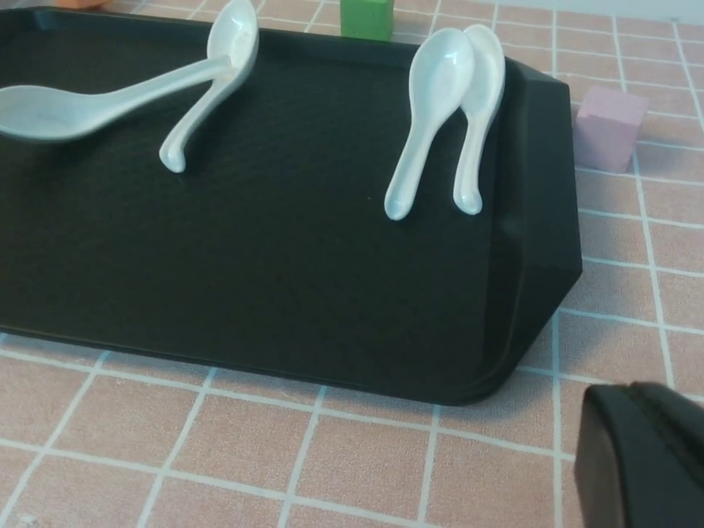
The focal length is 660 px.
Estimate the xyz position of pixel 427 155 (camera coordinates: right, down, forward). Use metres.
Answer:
(0.044, -0.064, 0.390)

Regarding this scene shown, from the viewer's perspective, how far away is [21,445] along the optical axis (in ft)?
0.84

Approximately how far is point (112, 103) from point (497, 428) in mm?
294

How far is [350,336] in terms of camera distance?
292mm

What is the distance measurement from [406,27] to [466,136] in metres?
0.17

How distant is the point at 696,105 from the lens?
17.21 inches

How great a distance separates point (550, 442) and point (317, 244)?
23.4cm

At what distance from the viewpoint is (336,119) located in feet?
1.36

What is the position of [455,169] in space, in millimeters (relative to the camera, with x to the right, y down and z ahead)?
(59, -54, 378)

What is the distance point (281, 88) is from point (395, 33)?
0.388 ft

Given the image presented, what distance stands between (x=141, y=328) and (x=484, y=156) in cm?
21.2

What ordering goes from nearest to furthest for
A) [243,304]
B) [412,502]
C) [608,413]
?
[608,413]
[412,502]
[243,304]

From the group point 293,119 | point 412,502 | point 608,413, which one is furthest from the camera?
point 293,119

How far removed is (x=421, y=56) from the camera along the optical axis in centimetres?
41.2

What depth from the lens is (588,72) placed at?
466 millimetres

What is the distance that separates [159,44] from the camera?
0.48 metres

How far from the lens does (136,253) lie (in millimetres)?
328

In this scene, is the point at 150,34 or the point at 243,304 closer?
the point at 243,304

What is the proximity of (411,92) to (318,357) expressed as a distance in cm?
19.3

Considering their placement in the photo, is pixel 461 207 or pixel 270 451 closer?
pixel 270 451

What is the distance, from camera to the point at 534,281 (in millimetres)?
280

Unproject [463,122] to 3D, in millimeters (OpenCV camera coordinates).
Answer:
(69, -88, 412)

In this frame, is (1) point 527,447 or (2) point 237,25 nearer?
(1) point 527,447
